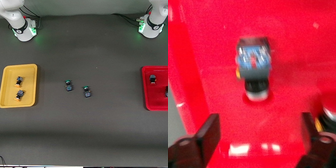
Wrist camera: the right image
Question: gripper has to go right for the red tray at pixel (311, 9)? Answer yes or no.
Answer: yes

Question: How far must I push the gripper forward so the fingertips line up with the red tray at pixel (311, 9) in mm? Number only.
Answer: 56

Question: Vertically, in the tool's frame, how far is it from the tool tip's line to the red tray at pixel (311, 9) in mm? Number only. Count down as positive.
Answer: -109

